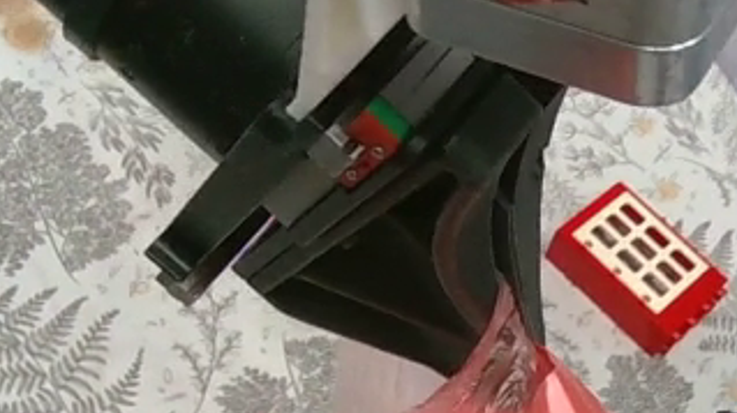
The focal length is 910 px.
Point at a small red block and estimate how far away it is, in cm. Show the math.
Position in the image: (620, 252)
Opposite edges: (578, 213), (694, 322)
Size in pixels = sqrt((694 - 578)^2 + (322 - 213)^2) = 159 px
Actual size ≈ 9.9 cm
Depth = focal length * actual size / size in pixels = 910 * 9.9 / 159 = 56.7 cm
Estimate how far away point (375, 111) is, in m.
0.140
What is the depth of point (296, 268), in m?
0.205
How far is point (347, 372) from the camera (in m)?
0.527
